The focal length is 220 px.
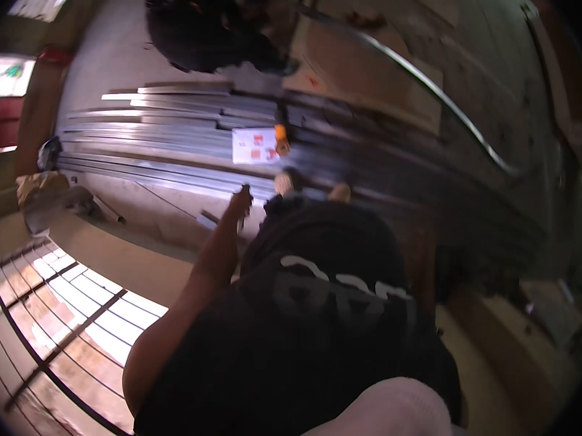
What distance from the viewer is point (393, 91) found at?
1.073 m

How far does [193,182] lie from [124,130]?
29.04 inches

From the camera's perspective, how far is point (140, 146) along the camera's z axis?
4.067 ft

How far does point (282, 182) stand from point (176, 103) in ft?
2.931

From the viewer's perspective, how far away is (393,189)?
4.178 feet

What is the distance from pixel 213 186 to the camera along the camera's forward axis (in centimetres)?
135.4

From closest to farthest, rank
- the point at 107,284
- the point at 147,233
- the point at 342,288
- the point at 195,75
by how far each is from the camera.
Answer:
the point at 342,288 → the point at 107,284 → the point at 195,75 → the point at 147,233

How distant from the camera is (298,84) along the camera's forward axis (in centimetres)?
119.8

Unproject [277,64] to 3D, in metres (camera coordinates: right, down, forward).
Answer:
(-0.077, -0.952, 1.141)

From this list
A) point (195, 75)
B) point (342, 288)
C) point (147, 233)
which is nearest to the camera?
point (342, 288)

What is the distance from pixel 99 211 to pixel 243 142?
1329 millimetres

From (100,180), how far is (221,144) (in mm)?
1073

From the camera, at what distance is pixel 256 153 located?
1.281 meters

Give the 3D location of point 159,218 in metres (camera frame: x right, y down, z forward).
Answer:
(-0.935, 0.003, 1.396)

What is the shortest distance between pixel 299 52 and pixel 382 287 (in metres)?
1.396

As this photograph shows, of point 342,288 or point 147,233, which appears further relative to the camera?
point 147,233

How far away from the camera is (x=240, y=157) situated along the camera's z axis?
129.1cm

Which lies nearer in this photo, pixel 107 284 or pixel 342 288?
pixel 342 288

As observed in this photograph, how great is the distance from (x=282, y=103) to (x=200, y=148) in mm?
587

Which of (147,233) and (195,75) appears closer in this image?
(195,75)

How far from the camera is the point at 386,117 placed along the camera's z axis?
1196 millimetres

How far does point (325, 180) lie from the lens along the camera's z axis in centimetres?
130.5

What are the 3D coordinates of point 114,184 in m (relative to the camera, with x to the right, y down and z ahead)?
(-1.354, -0.256, 1.313)
